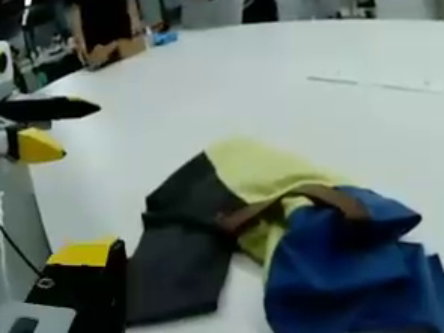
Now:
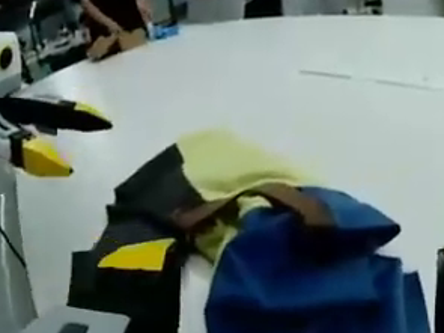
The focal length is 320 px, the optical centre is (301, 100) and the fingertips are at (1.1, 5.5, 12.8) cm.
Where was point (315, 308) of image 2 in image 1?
[359, 287]
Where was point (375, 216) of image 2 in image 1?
[400, 209]
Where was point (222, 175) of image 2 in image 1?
[259, 179]
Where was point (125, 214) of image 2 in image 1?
[162, 221]
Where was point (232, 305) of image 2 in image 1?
[290, 292]
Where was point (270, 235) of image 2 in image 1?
[317, 230]
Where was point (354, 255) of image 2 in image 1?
[386, 242]
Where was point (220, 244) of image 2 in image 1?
[267, 241]
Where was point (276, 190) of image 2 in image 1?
[316, 190]
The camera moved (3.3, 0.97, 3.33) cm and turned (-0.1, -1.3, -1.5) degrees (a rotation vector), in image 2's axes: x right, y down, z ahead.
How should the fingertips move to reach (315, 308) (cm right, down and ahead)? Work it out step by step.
In image 1: (359, 287)
Lens distortion: too large to triangulate
Depth ~ 15.4 cm
Right of the camera ~ 0.8 cm
Down from the camera ~ 11.7 cm
From the fingertips = (right, down, depth) - fingertips = (0.8, 11.7, 15.4) - (1.1, 5.5, 12.8) = (-0.3, 6.2, 2.6) cm
Between the fingers? no
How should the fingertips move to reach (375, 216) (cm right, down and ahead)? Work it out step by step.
In image 1: (400, 209)
Lens distortion: too large to triangulate
Depth ~ 21.0 cm
Right of the camera ~ 5.2 cm
Down from the camera ~ 8.1 cm
From the fingertips = (right, down, depth) - fingertips = (5.2, 8.1, 21.0) - (1.1, 5.5, 12.8) = (4.1, 2.6, 8.2) cm
Between the fingers? no
